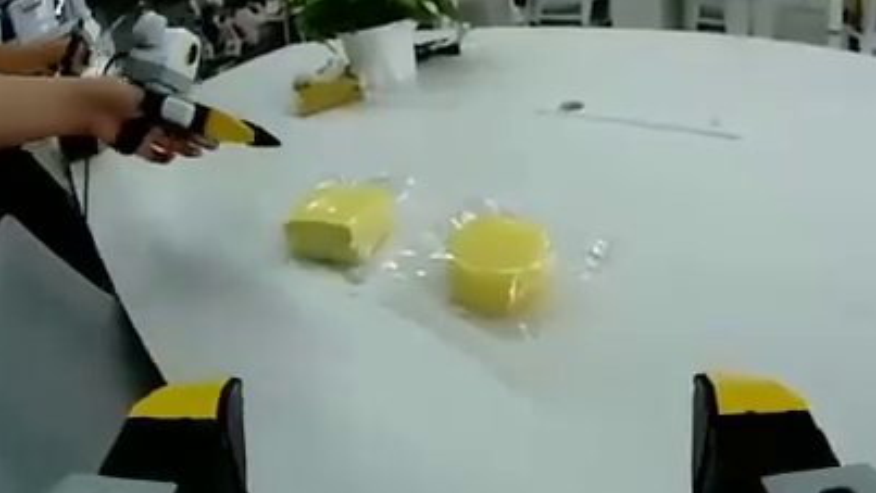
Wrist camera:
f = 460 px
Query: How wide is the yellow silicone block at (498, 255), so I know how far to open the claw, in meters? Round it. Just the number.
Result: 0.07
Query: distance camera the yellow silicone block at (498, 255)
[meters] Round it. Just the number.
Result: 0.32
